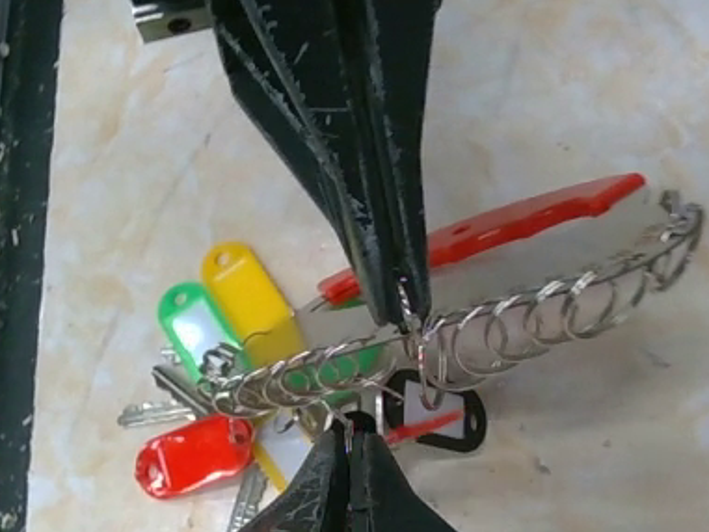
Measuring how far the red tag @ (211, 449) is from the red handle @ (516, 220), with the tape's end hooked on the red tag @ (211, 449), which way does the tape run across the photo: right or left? right
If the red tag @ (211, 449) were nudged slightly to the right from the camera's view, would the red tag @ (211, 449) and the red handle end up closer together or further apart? closer together
